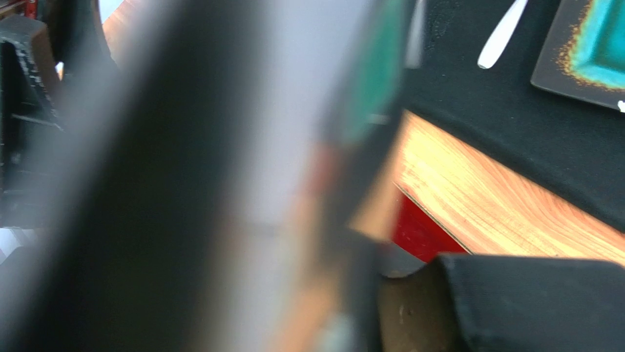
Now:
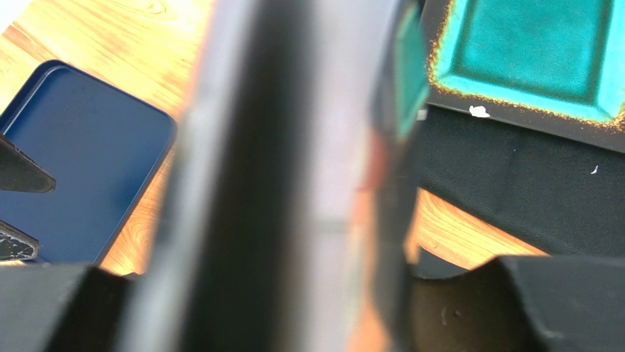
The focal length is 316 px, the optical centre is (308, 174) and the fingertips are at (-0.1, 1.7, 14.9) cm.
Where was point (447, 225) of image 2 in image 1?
[572, 232]
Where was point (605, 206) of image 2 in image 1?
out of view
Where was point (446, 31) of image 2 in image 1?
[590, 15]
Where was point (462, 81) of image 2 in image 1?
[606, 73]
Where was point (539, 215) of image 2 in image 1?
out of view
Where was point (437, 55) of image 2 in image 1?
[577, 42]
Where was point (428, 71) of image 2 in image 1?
[565, 59]
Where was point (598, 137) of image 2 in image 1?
out of view
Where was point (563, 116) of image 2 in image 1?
out of view
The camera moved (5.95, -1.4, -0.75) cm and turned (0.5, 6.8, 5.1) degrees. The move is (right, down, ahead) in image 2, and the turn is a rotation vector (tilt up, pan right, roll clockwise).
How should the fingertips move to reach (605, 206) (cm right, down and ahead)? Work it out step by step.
Match in image 1: out of view, so can't triangulate
Estimated depth ≈ 25.6 cm
Right of the camera ≈ 24.4 cm
Down from the camera ≈ 2.6 cm
From the fingertips = (right, down, depth) - fingertips = (24.4, 2.6, 25.6) - (-0.1, 1.7, 14.9) = (24.5, 0.9, 10.7) cm
If I closed now, would that point be between the fingertips? no
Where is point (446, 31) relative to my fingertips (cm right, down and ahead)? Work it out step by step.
Match in image 1: (590, 15)
Lens distortion: small
With the camera's turn undone = (590, 15) rotated by (-0.5, -6.8, -5.1) degrees = (515, 12)
Shift in x = 515 - 446 = 69 px
Pixels from centre = 515 - 308 = 207 px
Depth = (focal length × move right - pixels from centre × move ahead) / shift = (316 × 5.95 - 207 × (-0.75)) / 69 = (1880.2 - (-155.25)) / 69 = 2035.45 / 69 = 29.5 cm
Right of the camera ≈ 13.1 cm
Down from the camera ≈ -13.6 cm
From the fingertips = (right, down, depth) - fingertips = (13.1, -13.6, 29.5) - (-0.1, 1.7, 14.9) = (13.2, -15.3, 14.6) cm
If I closed now, would that point be between the fingertips? no
